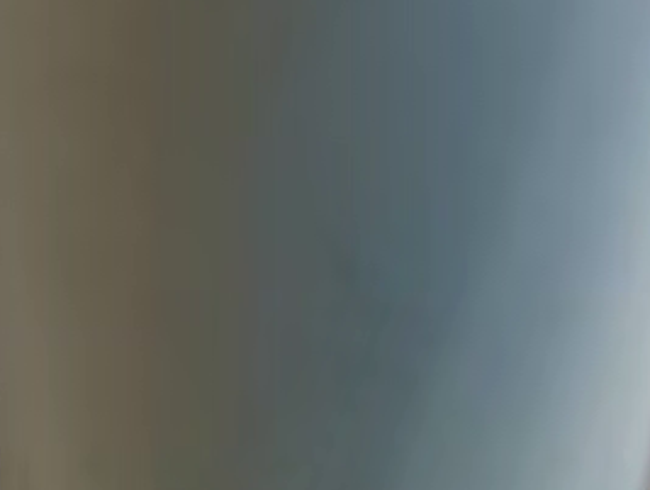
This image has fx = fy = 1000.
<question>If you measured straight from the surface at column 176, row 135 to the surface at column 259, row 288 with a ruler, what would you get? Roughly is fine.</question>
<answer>0.01 m</answer>
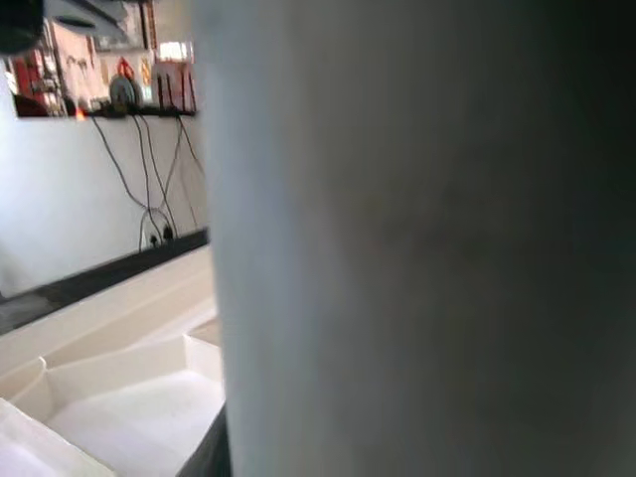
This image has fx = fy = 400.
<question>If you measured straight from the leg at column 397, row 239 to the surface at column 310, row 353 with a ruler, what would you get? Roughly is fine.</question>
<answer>0.02 m</answer>
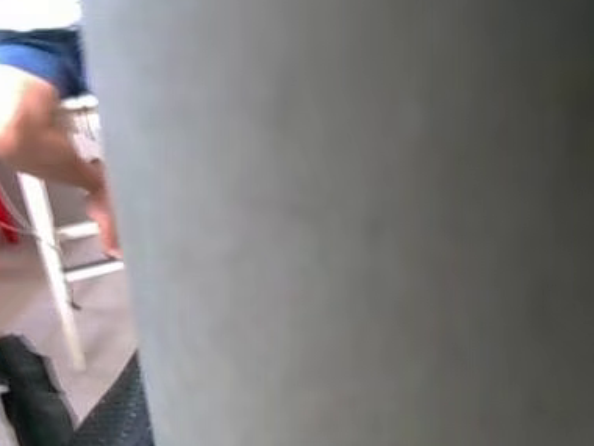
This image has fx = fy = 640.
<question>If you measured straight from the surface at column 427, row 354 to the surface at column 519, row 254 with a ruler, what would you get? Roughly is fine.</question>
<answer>0.01 m</answer>
